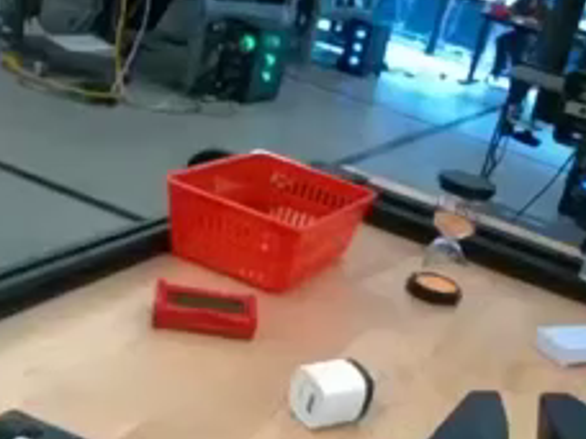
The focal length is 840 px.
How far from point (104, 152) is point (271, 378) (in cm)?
318.1

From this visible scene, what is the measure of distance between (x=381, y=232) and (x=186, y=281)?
0.25 m

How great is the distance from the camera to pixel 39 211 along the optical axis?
9.531 feet

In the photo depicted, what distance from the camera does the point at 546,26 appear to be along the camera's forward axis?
121.4 centimetres

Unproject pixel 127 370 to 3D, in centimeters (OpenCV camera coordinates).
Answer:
(-8.5, 8.1, 45.7)

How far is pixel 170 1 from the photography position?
4539 mm

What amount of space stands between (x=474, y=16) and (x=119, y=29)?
1.83 meters

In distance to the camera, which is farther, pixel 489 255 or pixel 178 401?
pixel 489 255

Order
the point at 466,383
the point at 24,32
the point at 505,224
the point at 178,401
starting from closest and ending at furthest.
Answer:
the point at 178,401 → the point at 466,383 → the point at 505,224 → the point at 24,32

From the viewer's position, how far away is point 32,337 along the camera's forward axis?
0.47 m

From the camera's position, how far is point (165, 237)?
616mm

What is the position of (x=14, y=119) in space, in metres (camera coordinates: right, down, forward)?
(-1.128, -0.407, 3.733)

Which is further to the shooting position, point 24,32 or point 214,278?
point 24,32

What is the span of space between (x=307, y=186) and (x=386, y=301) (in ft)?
0.45

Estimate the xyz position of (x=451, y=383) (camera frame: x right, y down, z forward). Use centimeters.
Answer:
(10.1, 10.5, 51.8)

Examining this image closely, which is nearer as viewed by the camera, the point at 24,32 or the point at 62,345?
the point at 62,345

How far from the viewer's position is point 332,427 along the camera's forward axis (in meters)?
0.44

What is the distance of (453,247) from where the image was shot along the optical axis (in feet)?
2.44

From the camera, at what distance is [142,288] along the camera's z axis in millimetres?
558

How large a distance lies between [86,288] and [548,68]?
871 millimetres

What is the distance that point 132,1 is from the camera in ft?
14.91

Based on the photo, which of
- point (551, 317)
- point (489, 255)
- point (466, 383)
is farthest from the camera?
point (489, 255)

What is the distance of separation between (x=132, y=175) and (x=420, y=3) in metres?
2.09
